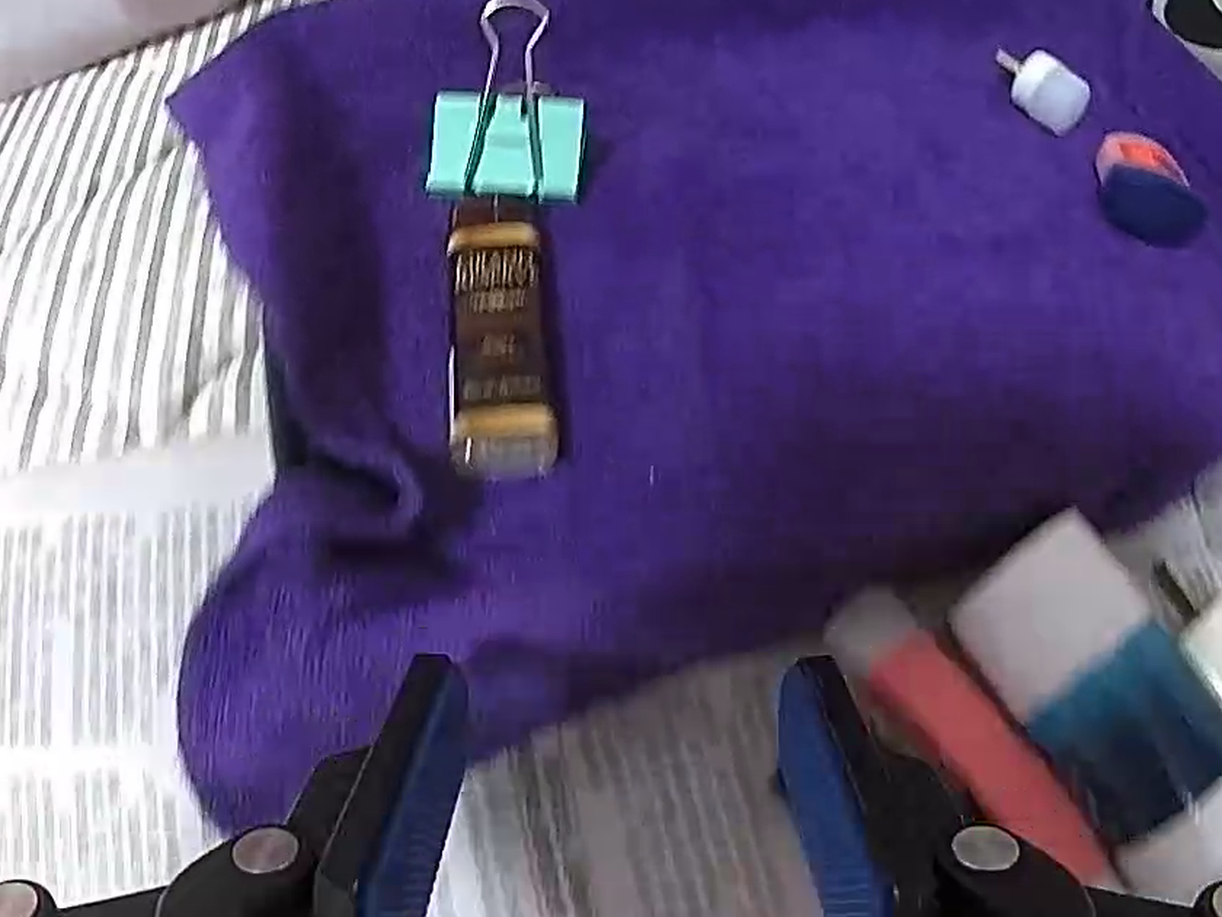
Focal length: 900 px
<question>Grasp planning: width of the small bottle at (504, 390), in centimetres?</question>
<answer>2.2 centimetres</answer>
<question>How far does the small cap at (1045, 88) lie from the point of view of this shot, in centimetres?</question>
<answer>26.5 centimetres</answer>
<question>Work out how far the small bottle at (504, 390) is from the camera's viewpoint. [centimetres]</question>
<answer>19.0 centimetres</answer>
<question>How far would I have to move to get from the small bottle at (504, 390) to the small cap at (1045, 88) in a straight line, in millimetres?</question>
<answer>218 millimetres</answer>
